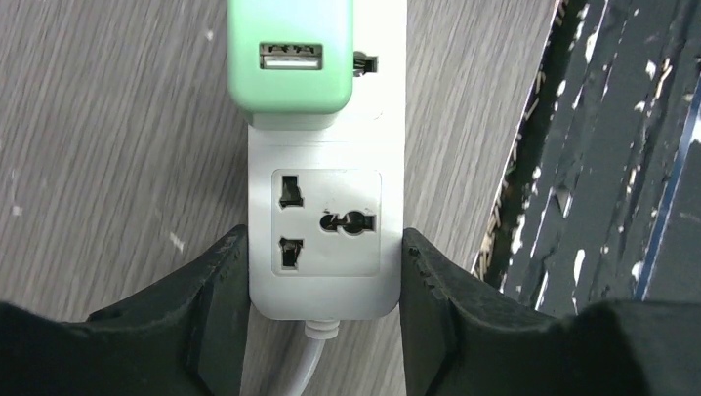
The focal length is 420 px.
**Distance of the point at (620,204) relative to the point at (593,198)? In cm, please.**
1.3

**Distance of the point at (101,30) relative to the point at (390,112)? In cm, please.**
11.1

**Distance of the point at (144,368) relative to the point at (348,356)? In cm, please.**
11.6

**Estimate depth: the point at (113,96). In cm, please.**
14.9

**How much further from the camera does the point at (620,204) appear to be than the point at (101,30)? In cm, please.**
3.5

